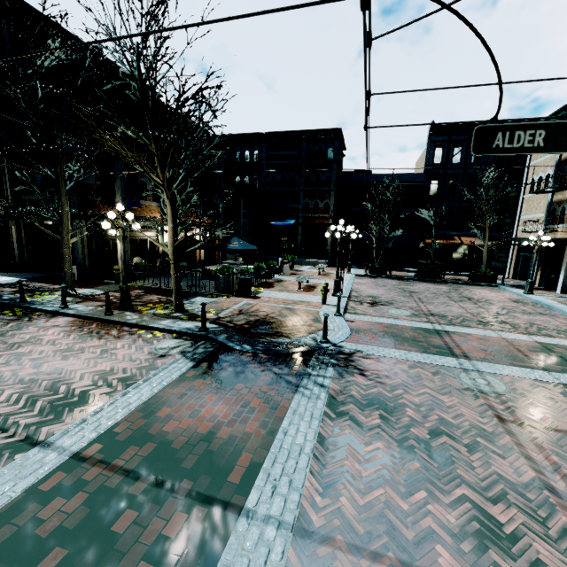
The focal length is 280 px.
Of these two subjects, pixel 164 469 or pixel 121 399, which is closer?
pixel 164 469

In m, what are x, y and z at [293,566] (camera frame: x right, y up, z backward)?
(0.10, -2.71, -2.71)

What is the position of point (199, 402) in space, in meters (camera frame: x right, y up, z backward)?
(-1.53, -2.18, -5.18)

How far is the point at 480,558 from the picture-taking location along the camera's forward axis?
2.85m

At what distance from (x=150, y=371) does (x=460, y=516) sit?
5826 millimetres

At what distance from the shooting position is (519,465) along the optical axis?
406 centimetres

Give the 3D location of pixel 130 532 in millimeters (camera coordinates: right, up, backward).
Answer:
(-1587, -2580, -2943)

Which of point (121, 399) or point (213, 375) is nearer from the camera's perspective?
point (121, 399)

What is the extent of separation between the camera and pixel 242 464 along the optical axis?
12.6ft

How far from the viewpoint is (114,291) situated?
1295 centimetres

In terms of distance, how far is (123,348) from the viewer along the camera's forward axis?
732 cm

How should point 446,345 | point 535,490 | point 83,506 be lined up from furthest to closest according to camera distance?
point 446,345, point 535,490, point 83,506

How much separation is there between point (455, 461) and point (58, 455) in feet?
18.2

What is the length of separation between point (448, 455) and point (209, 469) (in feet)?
11.3

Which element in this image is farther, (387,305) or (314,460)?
(387,305)

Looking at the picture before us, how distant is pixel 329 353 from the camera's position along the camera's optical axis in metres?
7.53

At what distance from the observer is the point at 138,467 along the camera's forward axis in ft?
12.3

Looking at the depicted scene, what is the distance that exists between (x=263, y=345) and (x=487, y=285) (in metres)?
19.2

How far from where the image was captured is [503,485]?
147 inches

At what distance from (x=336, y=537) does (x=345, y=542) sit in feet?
0.34

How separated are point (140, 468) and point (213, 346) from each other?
13.1 ft

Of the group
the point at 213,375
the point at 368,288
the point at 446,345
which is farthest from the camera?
the point at 368,288

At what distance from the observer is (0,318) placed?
9.15 m
